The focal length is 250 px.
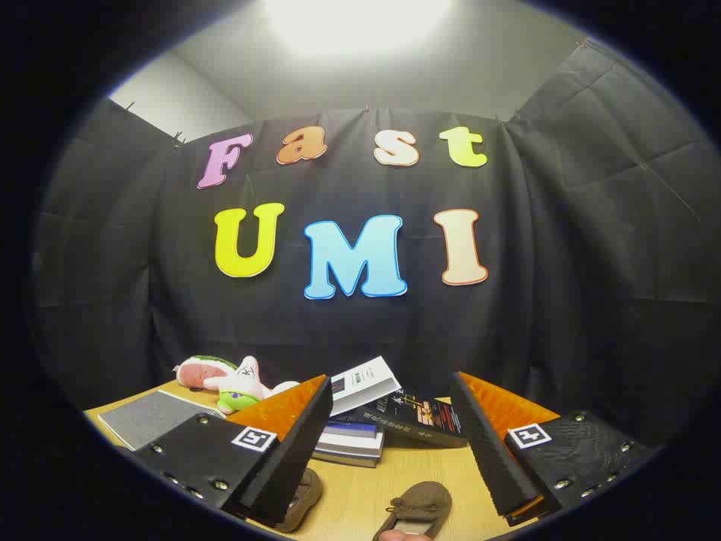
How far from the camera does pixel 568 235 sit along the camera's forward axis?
64.4cm

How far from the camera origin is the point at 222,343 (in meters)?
0.87

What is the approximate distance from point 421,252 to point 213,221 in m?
0.92

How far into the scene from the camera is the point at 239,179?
98.7 cm

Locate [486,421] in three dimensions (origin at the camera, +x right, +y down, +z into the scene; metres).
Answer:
(0.050, 0.073, 0.075)

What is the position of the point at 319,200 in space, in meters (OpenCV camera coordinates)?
(-0.165, -0.312, 0.919)

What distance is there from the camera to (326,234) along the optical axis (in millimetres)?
894

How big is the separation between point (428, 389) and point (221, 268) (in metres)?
0.98

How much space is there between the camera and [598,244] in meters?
0.51

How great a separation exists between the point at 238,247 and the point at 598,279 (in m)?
1.34

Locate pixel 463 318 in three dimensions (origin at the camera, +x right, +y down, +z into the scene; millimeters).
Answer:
(361, 193, 799)

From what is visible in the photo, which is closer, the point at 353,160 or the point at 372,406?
the point at 372,406

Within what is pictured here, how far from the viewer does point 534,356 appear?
28.72 inches

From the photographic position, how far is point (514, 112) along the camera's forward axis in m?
0.90

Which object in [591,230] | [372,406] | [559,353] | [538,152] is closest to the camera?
[372,406]

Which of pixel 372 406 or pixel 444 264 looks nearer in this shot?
pixel 372 406

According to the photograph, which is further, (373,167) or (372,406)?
(373,167)

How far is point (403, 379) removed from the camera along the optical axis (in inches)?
31.14

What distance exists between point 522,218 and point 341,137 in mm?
866

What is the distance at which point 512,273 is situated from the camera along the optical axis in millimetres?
796

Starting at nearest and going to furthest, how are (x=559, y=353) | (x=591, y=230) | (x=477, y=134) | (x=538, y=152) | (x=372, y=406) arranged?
(x=372, y=406), (x=591, y=230), (x=559, y=353), (x=538, y=152), (x=477, y=134)

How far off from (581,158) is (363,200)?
0.87 meters

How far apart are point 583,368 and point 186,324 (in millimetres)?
1611
